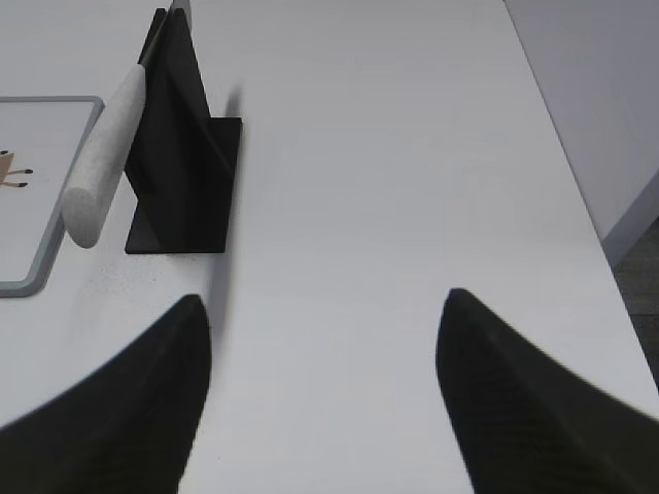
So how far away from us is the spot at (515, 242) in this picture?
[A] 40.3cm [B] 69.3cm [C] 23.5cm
A

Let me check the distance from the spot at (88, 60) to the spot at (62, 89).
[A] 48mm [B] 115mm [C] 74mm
A

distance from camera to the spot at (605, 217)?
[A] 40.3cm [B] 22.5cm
A

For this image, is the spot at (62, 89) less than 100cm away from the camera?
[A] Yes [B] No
A

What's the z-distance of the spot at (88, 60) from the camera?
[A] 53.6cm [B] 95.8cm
A

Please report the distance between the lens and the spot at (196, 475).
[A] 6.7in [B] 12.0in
B

